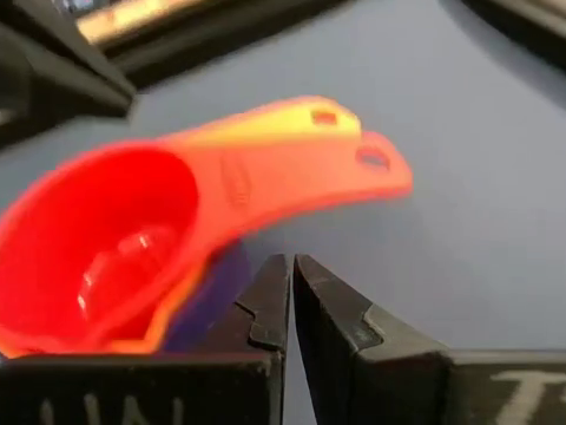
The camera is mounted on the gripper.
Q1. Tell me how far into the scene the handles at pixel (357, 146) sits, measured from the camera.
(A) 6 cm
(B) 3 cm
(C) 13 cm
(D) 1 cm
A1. (C) 13 cm

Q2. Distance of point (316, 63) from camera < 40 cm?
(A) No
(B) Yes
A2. (B) Yes

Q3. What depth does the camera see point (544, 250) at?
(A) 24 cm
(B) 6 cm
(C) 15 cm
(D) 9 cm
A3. (C) 15 cm

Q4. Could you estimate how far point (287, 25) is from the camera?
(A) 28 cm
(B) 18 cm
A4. (A) 28 cm

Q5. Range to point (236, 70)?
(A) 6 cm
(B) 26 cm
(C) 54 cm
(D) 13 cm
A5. (B) 26 cm

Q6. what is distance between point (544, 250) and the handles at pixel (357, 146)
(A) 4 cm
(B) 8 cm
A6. (B) 8 cm

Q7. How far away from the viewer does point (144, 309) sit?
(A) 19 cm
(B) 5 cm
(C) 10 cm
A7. (C) 10 cm

